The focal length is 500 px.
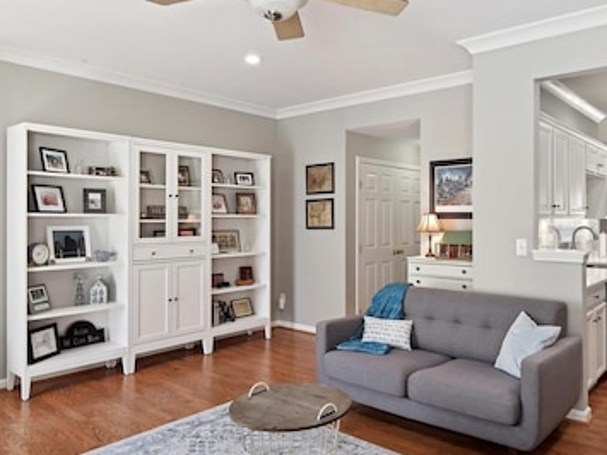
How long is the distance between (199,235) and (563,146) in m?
3.65

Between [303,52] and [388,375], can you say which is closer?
[388,375]

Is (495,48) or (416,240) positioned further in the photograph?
(416,240)

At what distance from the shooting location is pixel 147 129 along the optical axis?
522 cm

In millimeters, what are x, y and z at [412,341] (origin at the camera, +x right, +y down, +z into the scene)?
(822, 834, 3589)

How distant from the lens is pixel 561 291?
3228 millimetres

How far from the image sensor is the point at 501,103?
3512mm

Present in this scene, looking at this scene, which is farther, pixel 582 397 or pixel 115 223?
pixel 115 223

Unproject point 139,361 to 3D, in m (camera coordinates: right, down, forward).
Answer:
(-1.52, 1.28, 5.00)

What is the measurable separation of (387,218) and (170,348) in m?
2.96

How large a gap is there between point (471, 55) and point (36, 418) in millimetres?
4160

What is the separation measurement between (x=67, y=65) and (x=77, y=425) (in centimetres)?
299

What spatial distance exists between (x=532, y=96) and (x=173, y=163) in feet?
10.9

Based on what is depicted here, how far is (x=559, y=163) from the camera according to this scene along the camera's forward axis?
14.0 ft

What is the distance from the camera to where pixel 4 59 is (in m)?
4.35

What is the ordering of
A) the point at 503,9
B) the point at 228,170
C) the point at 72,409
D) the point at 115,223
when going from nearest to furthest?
the point at 503,9
the point at 72,409
the point at 115,223
the point at 228,170

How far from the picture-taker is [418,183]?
22.4 ft

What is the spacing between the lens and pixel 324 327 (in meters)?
3.63

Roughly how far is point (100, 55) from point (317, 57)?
1828 mm

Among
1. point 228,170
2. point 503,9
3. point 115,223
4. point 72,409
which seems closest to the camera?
point 503,9

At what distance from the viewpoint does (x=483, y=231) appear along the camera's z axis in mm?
3644

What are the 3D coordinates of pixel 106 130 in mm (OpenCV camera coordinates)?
(-1804, -914, 4949)

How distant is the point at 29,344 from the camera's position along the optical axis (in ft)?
14.2
